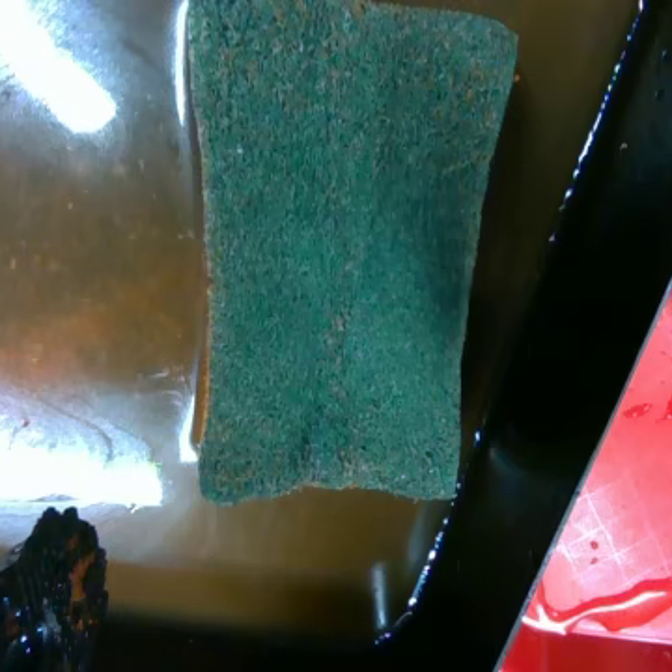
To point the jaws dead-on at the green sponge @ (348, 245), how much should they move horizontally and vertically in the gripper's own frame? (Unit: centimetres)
1 centimetre left, then 3 centimetres up

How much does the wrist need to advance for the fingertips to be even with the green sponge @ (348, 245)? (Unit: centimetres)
6 centimetres

